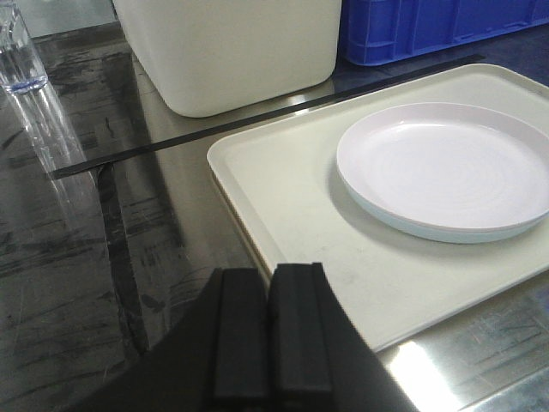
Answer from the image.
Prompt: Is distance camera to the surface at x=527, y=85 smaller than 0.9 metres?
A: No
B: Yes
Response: B

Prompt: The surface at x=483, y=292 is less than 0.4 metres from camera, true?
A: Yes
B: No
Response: A

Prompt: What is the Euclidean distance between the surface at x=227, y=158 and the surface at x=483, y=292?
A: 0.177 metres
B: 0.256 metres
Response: B

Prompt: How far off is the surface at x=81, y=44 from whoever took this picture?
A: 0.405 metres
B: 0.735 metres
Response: B

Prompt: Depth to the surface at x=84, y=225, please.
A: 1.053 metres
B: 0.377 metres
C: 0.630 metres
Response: B

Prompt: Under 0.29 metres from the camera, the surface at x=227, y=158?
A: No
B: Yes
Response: A

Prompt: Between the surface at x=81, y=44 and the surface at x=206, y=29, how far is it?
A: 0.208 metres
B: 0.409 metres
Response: B

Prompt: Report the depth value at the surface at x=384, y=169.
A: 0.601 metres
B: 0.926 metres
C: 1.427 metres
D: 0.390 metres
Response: D

